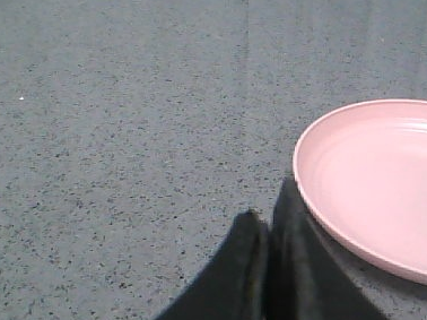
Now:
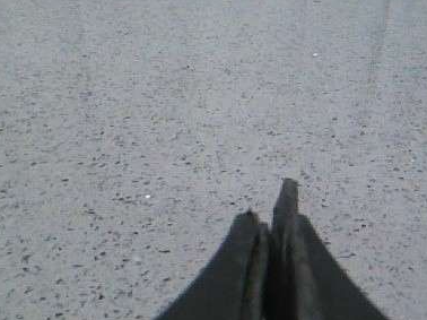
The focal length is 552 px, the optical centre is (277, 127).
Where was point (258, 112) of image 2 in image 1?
[111, 258]
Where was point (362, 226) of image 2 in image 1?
out of view
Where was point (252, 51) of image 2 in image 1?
[104, 167]
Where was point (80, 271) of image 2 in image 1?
out of view
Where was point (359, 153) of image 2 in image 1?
hidden
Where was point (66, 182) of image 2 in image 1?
out of view
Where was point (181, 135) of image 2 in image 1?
[35, 307]
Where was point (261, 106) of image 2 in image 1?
[114, 248]
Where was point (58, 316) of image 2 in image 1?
out of view
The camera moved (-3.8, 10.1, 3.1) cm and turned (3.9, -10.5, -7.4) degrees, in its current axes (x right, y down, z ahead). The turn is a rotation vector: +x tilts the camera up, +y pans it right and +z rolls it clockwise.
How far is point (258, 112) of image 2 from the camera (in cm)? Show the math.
Match in image 1: (111, 258)
Lens distortion: small
With the camera's turn undone = (111, 258) rotated by (-3.9, 10.5, 7.4) degrees = (197, 277)
Disparity in y = 277 - 112 = 165 px
Pixels from centre = 277 - 127 = 150 px
Depth = (focal length × move down - pixels from centre × move ahead) / disparity = (552 × 10.1 - 150 × 3.1) / 165 = (5575.2 - 465) / 165 = 5110.2 / 165 = 31.0 cm
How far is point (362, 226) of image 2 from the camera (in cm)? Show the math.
Match in image 1: out of view, so can't triangulate
Depth by eye ≈ 22.9 cm
